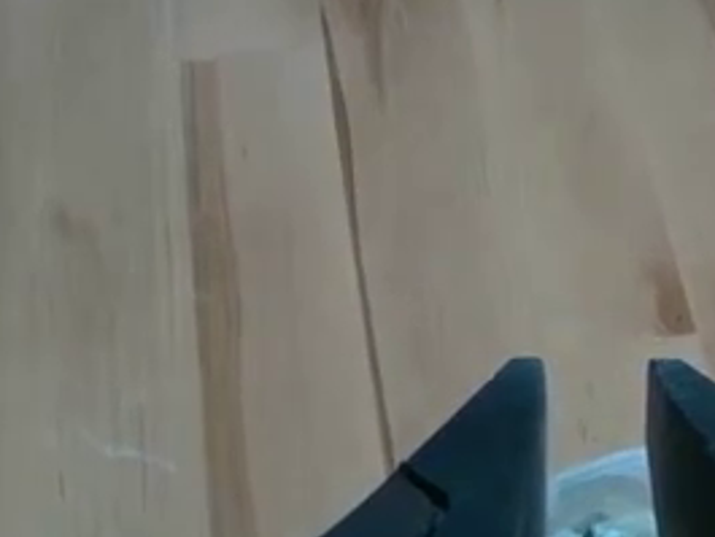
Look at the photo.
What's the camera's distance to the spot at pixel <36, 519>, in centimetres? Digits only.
23.3
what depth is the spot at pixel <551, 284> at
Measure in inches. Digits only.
9.3
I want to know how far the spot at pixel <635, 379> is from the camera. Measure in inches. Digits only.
8.8
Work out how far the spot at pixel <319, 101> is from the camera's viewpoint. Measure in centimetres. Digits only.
26.7
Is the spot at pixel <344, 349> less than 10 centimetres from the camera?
No
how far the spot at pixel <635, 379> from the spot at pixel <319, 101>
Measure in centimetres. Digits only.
12.3
